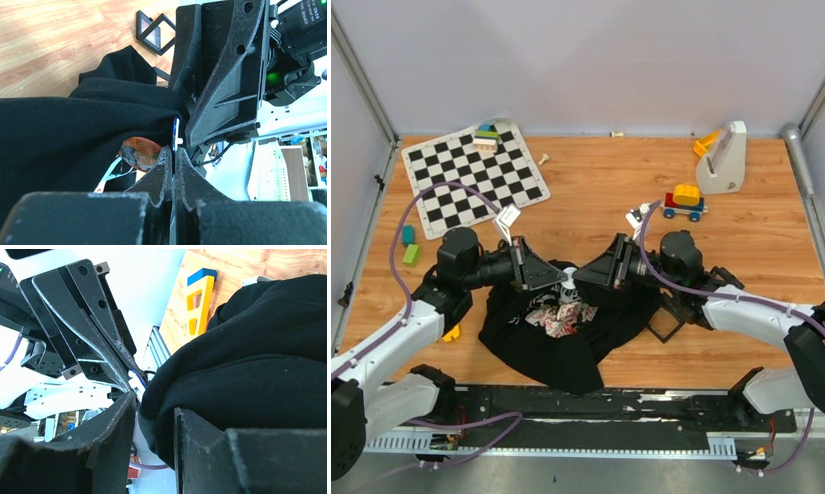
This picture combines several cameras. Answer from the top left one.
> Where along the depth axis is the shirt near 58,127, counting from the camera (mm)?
Looks like 154mm.
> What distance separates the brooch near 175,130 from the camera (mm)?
Around 153mm.
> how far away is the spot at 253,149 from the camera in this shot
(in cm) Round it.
The depth is 93cm.
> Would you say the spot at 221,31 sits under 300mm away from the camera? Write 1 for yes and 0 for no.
1
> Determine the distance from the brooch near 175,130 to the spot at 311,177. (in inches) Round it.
The distance is about 187in.
